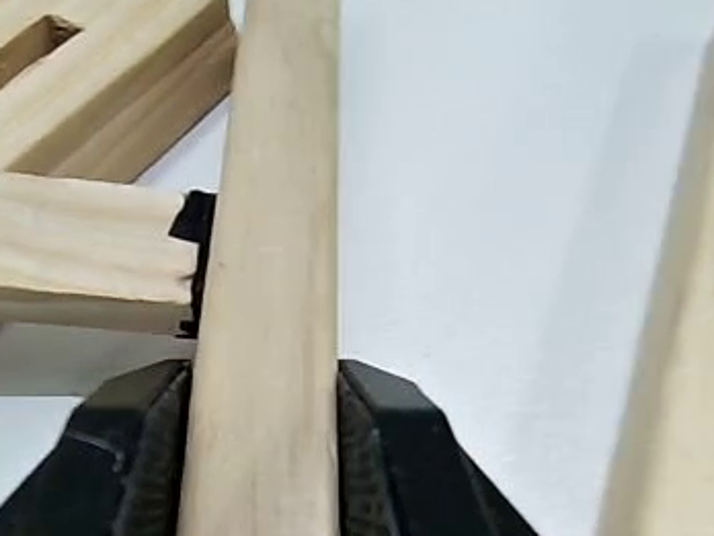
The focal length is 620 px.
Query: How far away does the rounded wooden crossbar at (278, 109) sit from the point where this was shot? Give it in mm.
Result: 119 millimetres
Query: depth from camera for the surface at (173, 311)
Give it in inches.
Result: 4.0 inches
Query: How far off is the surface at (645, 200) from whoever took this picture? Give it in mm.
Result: 150 millimetres
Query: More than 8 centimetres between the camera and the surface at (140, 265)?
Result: yep
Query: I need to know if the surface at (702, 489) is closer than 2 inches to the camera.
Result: nope
